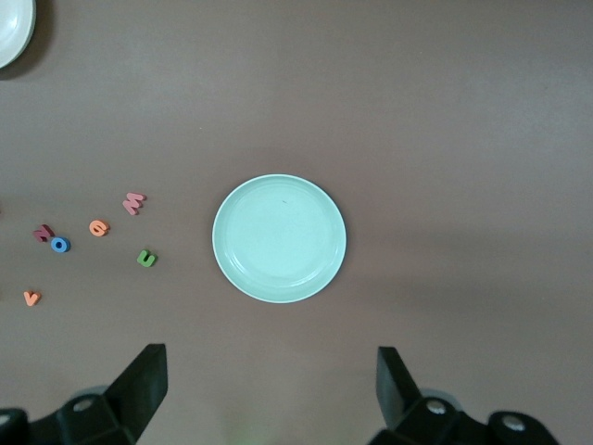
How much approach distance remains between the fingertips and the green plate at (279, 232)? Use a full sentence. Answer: Projected onto the approach axis, the distance from the fingertips to the green plate at (279, 232) comes to 39.0 cm.
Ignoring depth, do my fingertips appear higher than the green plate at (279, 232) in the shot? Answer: No.
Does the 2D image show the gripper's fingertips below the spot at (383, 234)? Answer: Yes.
